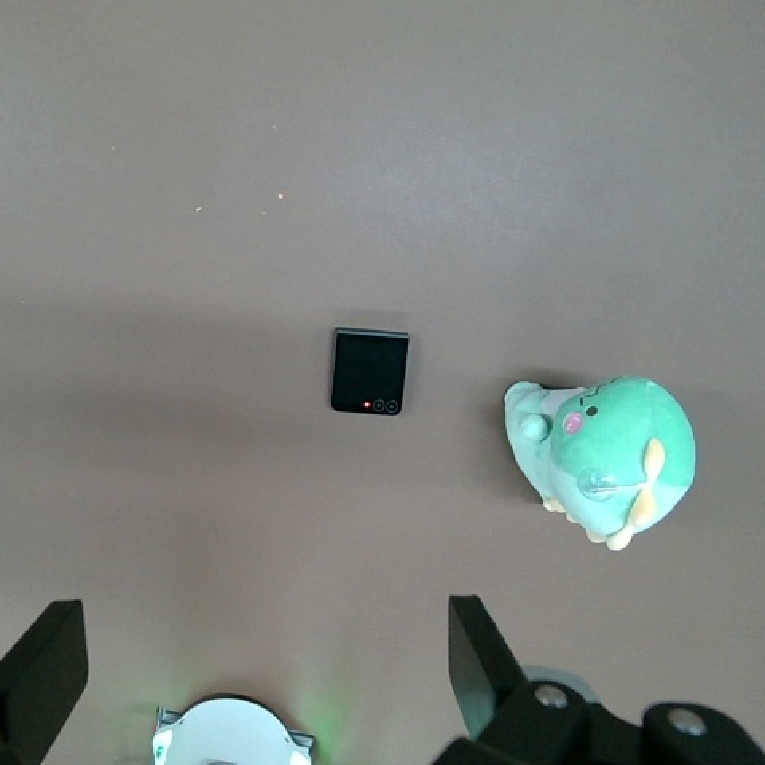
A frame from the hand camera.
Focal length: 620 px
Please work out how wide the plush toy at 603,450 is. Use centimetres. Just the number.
14.9

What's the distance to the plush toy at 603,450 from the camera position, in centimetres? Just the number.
45.2

